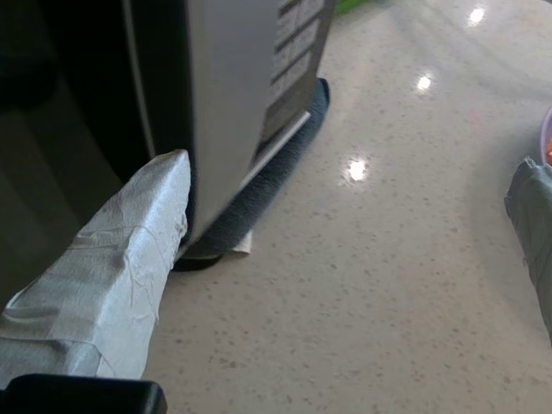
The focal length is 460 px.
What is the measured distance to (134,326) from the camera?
0.295 ft

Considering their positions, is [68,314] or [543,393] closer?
[68,314]

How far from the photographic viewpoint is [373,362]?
25.3cm

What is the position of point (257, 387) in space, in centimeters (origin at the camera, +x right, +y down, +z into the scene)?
(-0.9, 9.2, 23.9)

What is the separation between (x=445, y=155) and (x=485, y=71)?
0.111 meters

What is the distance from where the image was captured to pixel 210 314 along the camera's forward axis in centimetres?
25.7

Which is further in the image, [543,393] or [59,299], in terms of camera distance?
[543,393]

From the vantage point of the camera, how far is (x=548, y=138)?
1.143 feet

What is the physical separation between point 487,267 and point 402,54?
19.2 centimetres

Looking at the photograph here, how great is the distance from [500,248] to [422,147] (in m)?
0.090

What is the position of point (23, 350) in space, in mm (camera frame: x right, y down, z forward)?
(-38, 21, 72)

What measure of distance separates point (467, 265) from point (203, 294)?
0.167 m

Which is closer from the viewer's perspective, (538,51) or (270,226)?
(270,226)

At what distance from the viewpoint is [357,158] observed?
12.76 inches

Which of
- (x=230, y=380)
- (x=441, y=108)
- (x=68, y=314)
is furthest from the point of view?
(x=441, y=108)

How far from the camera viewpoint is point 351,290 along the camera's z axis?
0.894 feet

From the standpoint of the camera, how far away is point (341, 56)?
37.1 centimetres

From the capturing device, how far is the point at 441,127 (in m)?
0.352

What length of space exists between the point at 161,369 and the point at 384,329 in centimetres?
12.3

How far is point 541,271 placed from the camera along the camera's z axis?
0.103m

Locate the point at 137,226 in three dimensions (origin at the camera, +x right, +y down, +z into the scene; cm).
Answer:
(-2.9, 0.4, 9.8)

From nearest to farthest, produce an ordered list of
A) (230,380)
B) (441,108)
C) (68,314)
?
(68,314)
(230,380)
(441,108)

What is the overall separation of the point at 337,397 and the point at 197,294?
0.093 meters
